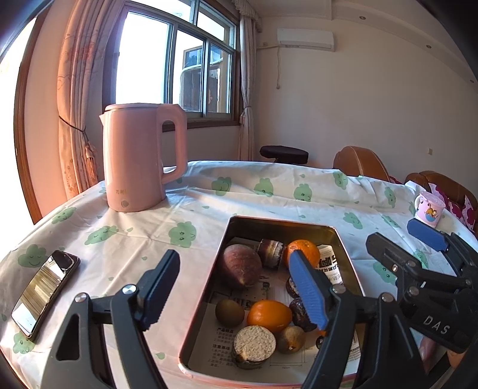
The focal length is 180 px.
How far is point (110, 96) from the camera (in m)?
0.738
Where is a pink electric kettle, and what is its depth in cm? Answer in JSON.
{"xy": [135, 177], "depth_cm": 31.4}
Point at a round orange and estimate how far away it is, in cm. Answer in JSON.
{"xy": [272, 315], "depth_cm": 13.0}
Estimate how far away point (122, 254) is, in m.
0.219
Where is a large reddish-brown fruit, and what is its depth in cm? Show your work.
Pixel: (239, 264)
Opposite edges: (230, 245), (251, 286)
Apparent size = sqrt((251 - 230)**2 + (286 - 245)**2) = 46 px
Physical size ~ 4.7 cm
Depth = focal length * physical size / apparent size = 180 * 4.7 / 46 = 18.4 cm
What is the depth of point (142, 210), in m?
0.339
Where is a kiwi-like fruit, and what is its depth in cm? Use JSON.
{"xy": [229, 314], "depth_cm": 13.7}
